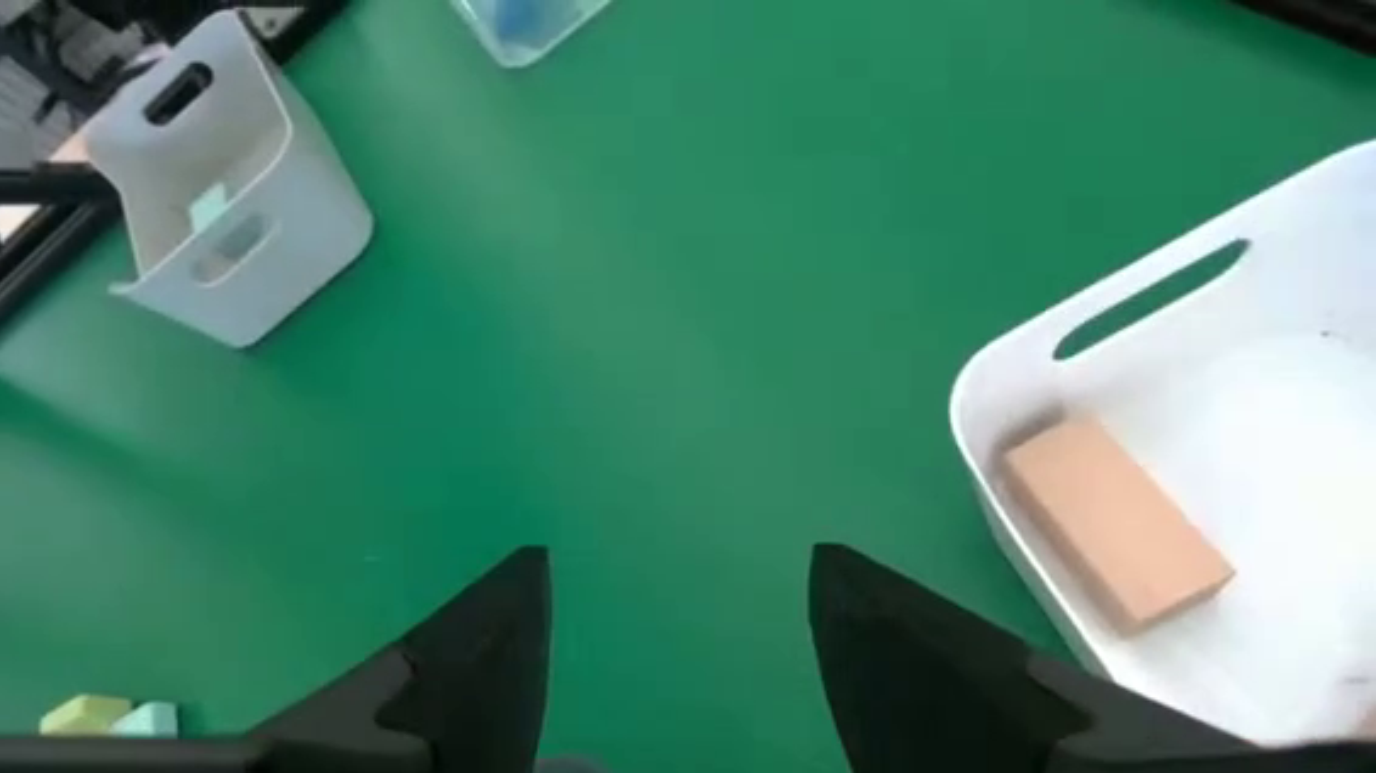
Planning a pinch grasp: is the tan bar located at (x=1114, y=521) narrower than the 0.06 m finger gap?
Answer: Yes.
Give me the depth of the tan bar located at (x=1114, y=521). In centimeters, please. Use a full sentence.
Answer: The distance between the lens and the tan bar located at (x=1114, y=521) is 22.9 cm.
